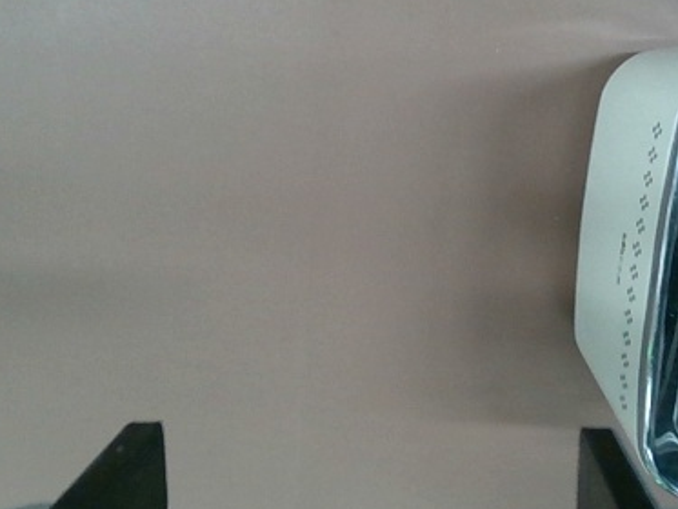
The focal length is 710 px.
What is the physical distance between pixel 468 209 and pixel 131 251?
0.26m

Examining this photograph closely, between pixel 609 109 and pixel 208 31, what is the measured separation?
0.942 ft

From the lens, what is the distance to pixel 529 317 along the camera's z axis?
541mm

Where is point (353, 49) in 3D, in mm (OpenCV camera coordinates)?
(11, -147, 497)

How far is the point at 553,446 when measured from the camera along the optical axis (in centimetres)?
57.1

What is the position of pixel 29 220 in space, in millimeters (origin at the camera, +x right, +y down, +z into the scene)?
(-229, -27, 554)

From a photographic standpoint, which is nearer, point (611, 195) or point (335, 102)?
point (611, 195)

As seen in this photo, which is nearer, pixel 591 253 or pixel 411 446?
pixel 591 253

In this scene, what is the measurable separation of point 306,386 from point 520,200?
22.3cm

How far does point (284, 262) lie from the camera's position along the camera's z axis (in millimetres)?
547

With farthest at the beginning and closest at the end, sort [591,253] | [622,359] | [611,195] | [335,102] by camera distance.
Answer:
1. [335,102]
2. [591,253]
3. [611,195]
4. [622,359]

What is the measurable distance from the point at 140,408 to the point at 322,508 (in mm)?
168

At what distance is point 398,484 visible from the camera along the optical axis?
592mm

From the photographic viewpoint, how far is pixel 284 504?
0.61 metres

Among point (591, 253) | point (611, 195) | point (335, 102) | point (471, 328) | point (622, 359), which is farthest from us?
point (471, 328)

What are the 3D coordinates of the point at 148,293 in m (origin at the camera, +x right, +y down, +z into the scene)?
(-0.144, 0.028, 0.563)

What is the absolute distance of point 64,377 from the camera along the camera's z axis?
58.9 cm

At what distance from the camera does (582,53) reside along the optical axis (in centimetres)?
48.1

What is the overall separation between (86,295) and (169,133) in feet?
0.47

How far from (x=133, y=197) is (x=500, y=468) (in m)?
0.36

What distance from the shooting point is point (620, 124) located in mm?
423

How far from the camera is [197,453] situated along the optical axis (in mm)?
599
